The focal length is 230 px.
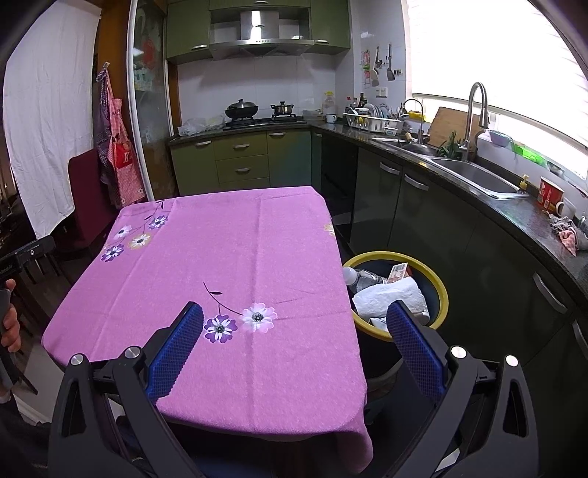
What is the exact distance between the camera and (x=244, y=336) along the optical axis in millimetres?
271

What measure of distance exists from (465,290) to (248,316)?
2.143 ft

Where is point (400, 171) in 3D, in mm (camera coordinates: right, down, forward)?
(434, -283, 805)

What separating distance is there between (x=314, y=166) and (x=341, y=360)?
187.4 centimetres

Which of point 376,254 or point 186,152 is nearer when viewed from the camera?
point 376,254

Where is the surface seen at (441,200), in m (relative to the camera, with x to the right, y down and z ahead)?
(0.486, -0.137, 0.615)

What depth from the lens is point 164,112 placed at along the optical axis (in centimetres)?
151.8

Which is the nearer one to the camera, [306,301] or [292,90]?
[306,301]

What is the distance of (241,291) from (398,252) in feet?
2.604

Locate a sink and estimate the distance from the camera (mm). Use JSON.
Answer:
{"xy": [478, 177], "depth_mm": 736}

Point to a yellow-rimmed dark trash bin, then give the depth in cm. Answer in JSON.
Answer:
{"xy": [439, 283], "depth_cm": 38.4}

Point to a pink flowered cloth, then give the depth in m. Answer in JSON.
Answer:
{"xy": [228, 257], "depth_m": 0.407}

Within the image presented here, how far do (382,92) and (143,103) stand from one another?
1824 mm

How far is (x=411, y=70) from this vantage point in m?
1.102

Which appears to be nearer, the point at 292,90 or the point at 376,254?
the point at 376,254

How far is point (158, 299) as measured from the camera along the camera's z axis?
0.320m

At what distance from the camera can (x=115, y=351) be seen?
0.747ft

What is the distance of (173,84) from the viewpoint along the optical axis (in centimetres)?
160.0

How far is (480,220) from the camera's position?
1.521ft

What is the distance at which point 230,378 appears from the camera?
0.223 metres
